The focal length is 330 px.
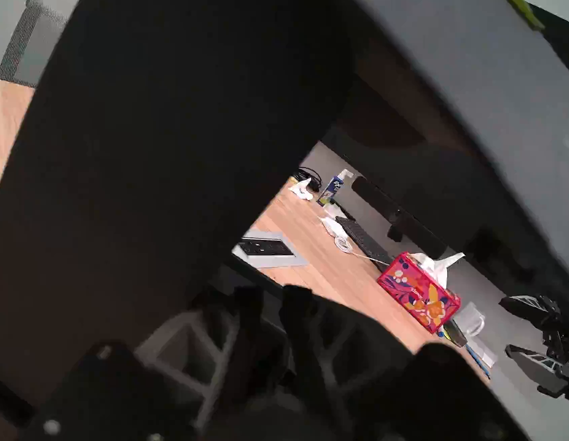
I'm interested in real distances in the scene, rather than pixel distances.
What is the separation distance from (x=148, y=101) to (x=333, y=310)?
0.080 meters

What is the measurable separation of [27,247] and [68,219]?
0.020m

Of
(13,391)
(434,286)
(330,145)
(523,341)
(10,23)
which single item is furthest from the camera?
(10,23)

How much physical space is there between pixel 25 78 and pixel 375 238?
1388 millimetres

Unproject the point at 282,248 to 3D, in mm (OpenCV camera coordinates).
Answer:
(-3, 69, 804)

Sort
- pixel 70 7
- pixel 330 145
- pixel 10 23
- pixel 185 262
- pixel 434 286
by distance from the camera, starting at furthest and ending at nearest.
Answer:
1. pixel 70 7
2. pixel 10 23
3. pixel 330 145
4. pixel 434 286
5. pixel 185 262

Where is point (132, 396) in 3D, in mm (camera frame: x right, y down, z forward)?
(-31, 37, 64)

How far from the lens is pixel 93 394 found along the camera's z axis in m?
0.064

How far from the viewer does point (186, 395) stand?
0.070 metres

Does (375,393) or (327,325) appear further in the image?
(327,325)

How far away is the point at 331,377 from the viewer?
7.5cm

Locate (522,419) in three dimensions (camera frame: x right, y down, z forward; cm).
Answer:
(91.3, 77.1, 109.9)

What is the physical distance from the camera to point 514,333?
3.778ft

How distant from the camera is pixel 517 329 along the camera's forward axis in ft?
3.766

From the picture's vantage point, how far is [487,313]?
1.214 meters

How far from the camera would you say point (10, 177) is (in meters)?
0.084

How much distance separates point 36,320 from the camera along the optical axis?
0.105m

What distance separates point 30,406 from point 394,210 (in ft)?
4.406

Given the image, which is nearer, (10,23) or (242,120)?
(242,120)

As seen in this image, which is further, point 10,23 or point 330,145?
point 10,23

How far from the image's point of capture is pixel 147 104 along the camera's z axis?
7.7 cm

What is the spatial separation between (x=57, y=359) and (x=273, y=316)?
7.83 inches

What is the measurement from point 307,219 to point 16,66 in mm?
944
